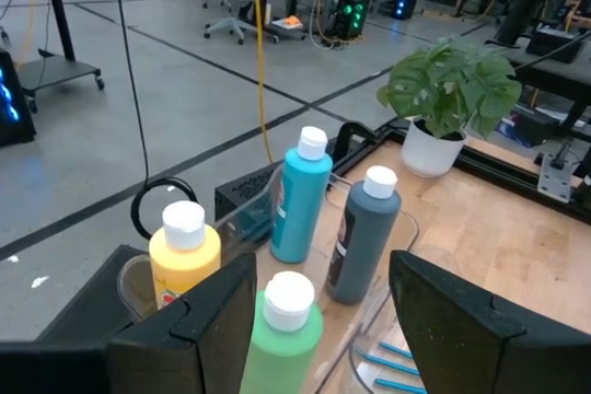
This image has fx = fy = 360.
[request] am i left of the thin blue brush located at (385, 345)
[reply] Yes.
[request] How deep is the thin blue brush located at (385, 345) relative to the fingertips, in the gripper's pointing direction? Roughly is fine.
[reply] Estimated 8 in.
[request] In 3D, how far are the fingertips from the green bottle? Roughly is fine.
[reply] 4 in from the fingertips.
[request] fingers -> the white cap located at (290, 288): lateral, vertical, depth? Roughly is fine.
[reply] The move is 0 in to the left, 2 in down and 3 in forward.
